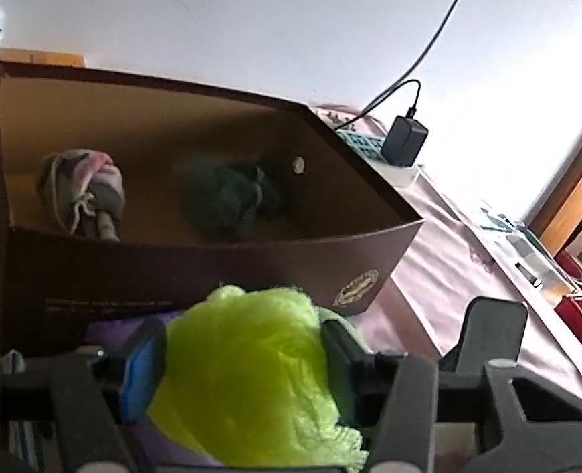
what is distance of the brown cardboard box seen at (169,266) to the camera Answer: 25.1 centimetres or so.
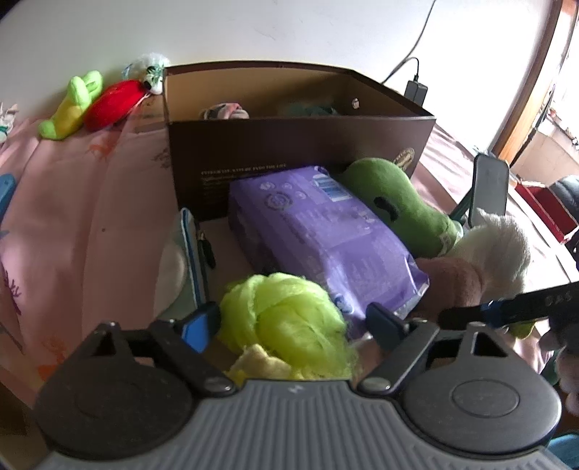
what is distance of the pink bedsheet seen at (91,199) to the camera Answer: 25.8 centimetres or so.
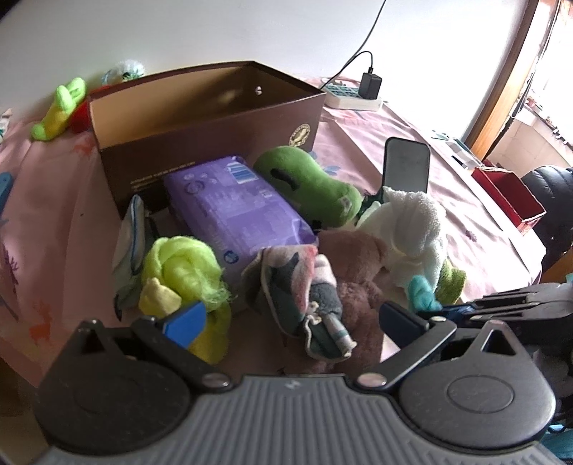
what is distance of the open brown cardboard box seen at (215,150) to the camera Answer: 26.5 centimetres or so.
